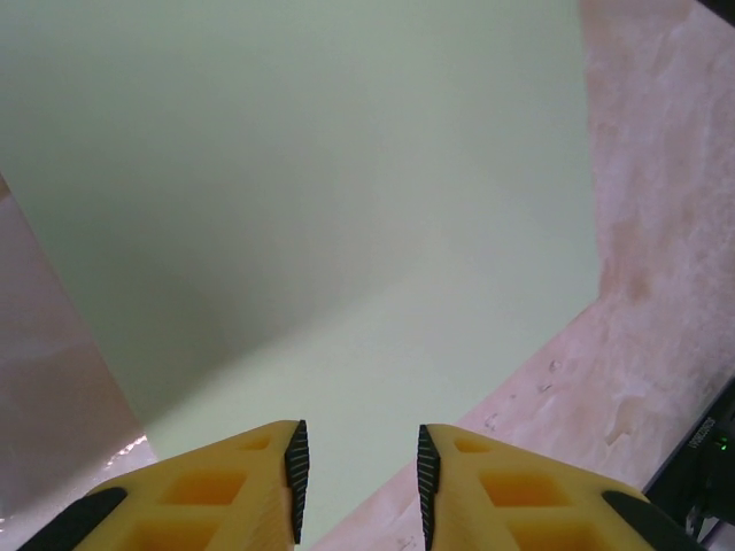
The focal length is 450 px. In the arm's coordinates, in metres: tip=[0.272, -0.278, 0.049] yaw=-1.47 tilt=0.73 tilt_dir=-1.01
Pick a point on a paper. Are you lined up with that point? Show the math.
Paper: at (343, 229)
Going straight down, the gripper lands at: (281, 391)
Gap right in the picture ~ 0.019 m
Gap up in the picture ~ 0.042 m
Picture right, in the arm's axes = (cos(yaw), sin(yaw)) = (cos(-1.47), sin(-1.47)) = (0.101, -0.995)
Picture up, in the arm's axes = (-sin(yaw), cos(yaw)) = (0.995, 0.101)
Move = gap right * picture right + gap up * picture up = 0.019 * (0.101, -0.995) + 0.042 * (0.995, 0.101) = (0.044, -0.015) m
Goal = tip + move = (0.272, -0.278) + (0.044, -0.015) = (0.316, -0.293) m
Length of the move = sqrt(0.044**2 + (-0.015)**2) = 0.046 m
Lined up (within 0.02 m)? 0.046 >= 0.02, so no
